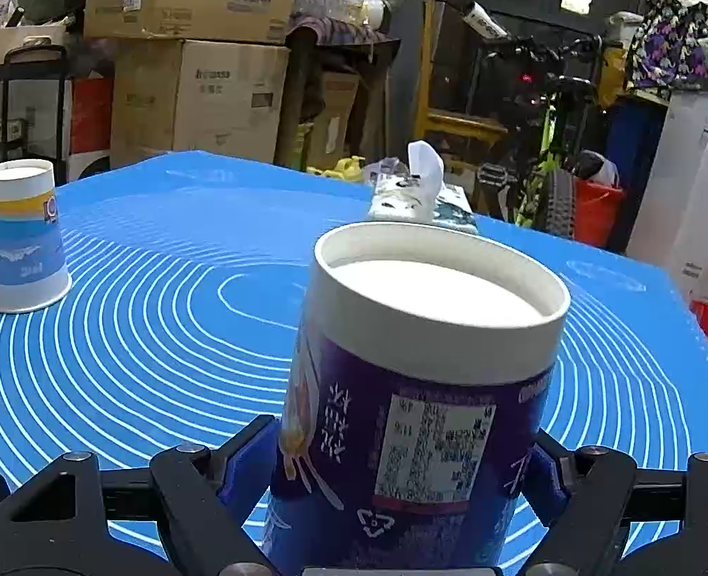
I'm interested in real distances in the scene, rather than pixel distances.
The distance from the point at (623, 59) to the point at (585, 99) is 1.3 metres.
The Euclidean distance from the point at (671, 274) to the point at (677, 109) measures 0.6 metres.
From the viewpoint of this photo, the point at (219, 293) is 0.3 metres away.
